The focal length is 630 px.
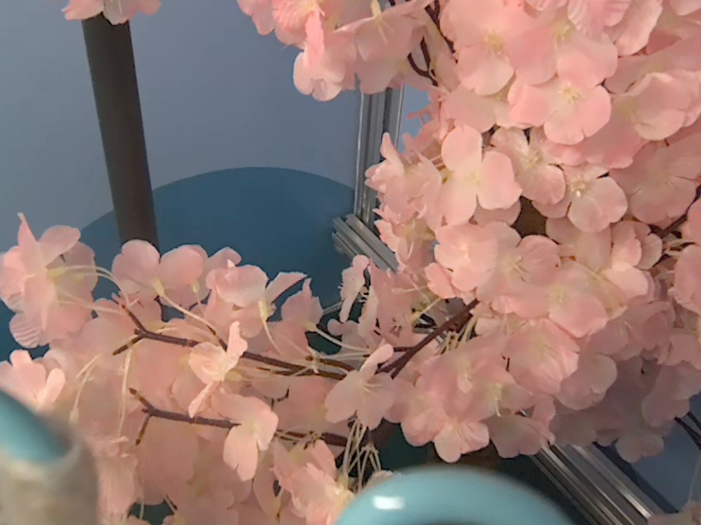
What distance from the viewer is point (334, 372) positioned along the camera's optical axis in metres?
0.291

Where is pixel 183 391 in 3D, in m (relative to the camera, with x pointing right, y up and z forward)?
(-0.072, -0.050, 0.263)

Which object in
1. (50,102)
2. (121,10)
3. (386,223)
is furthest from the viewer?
(50,102)

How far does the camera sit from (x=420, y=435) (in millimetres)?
325

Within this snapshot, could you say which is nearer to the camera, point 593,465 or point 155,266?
point 155,266

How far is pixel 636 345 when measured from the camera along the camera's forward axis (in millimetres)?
315

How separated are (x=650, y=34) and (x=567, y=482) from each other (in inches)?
16.91

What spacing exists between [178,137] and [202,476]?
1.520 feet

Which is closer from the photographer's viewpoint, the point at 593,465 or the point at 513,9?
the point at 513,9

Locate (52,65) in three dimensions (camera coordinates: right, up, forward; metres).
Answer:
(-0.272, 0.168, 0.537)

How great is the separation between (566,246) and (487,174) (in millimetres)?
64

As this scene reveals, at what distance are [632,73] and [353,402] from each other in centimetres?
16.6

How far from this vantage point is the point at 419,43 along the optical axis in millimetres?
347

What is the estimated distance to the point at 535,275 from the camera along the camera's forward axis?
0.313m

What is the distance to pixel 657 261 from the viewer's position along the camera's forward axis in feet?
1.029

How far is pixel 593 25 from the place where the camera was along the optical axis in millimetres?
255

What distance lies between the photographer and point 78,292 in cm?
25.3

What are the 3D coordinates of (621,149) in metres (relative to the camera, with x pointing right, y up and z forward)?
(0.107, 0.044, 0.284)

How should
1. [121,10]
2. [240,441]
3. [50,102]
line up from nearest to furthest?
[121,10], [240,441], [50,102]

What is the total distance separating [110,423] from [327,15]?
0.179m

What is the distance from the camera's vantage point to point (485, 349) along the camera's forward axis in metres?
0.305

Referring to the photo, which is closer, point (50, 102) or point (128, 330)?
point (128, 330)

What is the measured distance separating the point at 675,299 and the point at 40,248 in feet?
0.862
